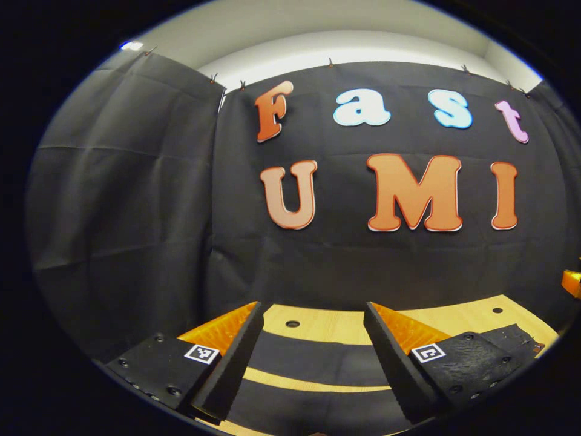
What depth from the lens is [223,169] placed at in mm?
890

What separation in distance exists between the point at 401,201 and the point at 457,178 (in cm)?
21.3

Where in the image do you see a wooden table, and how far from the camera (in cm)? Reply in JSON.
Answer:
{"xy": [343, 324], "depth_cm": 52.0}

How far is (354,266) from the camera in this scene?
2.040 ft

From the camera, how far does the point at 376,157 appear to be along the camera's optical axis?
546mm

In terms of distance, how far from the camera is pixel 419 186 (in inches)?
19.11

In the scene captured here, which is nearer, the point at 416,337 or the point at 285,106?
the point at 416,337

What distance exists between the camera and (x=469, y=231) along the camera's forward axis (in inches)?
16.02

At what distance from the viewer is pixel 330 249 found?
66.3cm

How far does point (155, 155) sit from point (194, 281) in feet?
2.13

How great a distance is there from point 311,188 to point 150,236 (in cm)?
65.5

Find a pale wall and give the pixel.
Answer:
(351,47)

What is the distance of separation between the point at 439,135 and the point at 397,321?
0.65 m

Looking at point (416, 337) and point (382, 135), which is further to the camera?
point (382, 135)

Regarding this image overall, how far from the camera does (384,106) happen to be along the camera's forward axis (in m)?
0.51

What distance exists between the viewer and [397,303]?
0.54 meters

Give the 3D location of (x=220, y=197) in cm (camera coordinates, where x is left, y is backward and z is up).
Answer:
(34.5, -90.5, 11.6)

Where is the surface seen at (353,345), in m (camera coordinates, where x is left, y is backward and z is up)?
(-0.160, -0.398, -0.394)

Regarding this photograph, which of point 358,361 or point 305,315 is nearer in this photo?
point 358,361
